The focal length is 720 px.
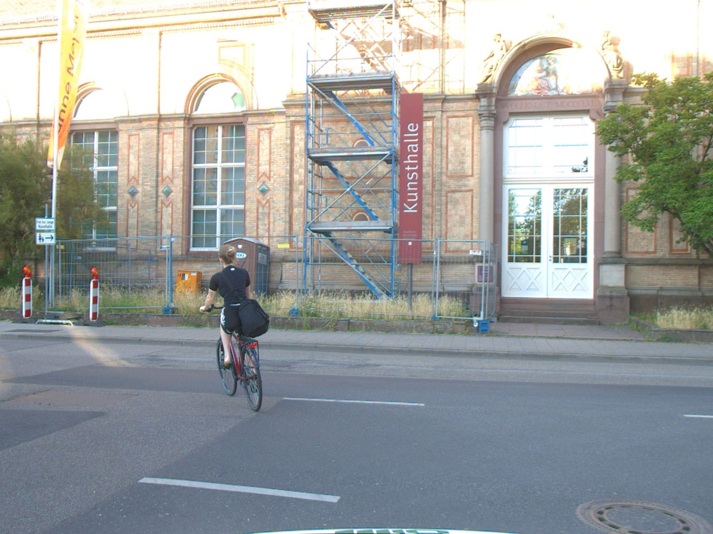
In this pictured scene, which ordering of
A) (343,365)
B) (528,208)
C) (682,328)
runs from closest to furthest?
1. (343,365)
2. (682,328)
3. (528,208)

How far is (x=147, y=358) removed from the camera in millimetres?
13401

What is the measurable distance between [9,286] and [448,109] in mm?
13858

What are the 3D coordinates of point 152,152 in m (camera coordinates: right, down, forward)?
(-7.14, -3.81, 25.08)

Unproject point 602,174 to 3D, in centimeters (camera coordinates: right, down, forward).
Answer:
(717, -257, 2094)

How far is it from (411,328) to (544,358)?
3984mm

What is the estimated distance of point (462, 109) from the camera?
21.8 metres

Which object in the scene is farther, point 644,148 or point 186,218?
point 186,218

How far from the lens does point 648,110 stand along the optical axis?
19522 mm

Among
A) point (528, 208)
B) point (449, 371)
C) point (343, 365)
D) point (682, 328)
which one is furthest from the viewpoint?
point (528, 208)

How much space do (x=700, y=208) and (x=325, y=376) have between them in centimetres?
992

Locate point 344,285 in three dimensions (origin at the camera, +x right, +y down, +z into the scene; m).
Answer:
(-0.37, 0.54, 22.46)

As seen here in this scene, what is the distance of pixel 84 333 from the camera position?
16725 millimetres

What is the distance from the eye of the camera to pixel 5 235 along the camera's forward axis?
74.0 feet

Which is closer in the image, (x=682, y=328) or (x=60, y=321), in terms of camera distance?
(x=682, y=328)

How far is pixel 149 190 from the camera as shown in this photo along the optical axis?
25.1 meters

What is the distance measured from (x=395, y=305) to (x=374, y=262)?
3.76 meters

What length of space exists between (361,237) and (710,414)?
15.1 metres

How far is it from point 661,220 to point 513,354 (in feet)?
28.2

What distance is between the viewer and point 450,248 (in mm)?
21829

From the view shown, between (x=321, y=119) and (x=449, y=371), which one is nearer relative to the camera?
(x=449, y=371)

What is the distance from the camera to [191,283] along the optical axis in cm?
2384

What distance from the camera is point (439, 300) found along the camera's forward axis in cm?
1776
